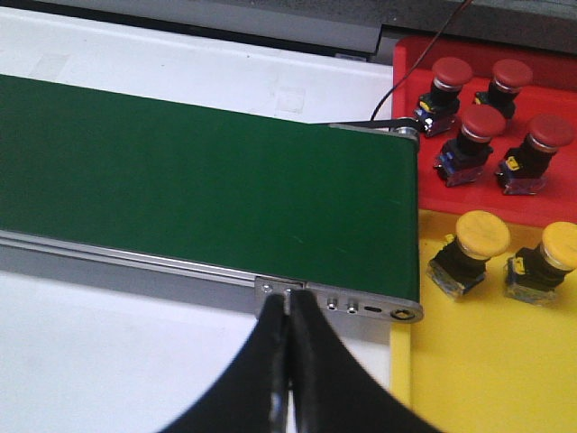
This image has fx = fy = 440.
Q: Could you check which is nearer to the camera, the red tray located at <552, 94> or the yellow tray located at <488, 363>?
A: yellow tray
Q: depth from camera for the yellow button located at <483, 234>
Give it in millimeters. Number only.
A: 314
Q: To pick up the yellow button located at <483, 234>, how wide is it across in millimeters? Number only.
A: 37
